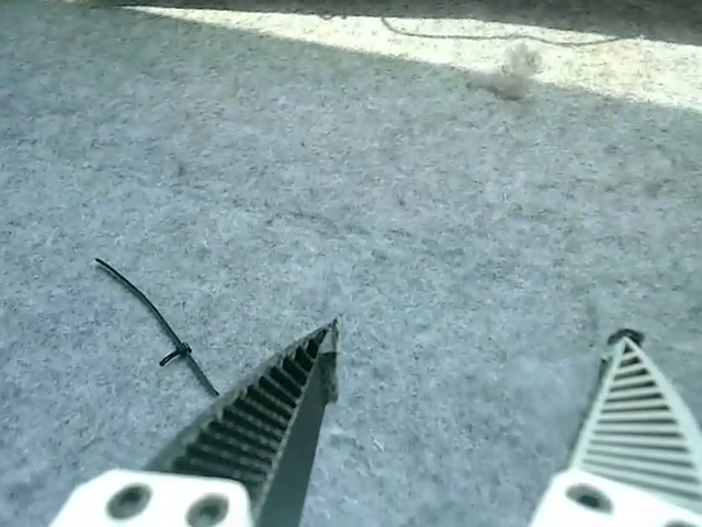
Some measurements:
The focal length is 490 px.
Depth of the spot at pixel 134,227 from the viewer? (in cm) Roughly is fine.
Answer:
26 cm
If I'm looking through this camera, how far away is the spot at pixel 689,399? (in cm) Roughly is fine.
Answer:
19 cm
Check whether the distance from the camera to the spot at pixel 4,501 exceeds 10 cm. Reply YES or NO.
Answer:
YES
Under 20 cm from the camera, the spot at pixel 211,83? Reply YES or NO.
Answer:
NO
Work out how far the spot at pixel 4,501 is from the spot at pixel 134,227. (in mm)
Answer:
134 mm
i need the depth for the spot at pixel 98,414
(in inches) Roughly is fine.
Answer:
8 in
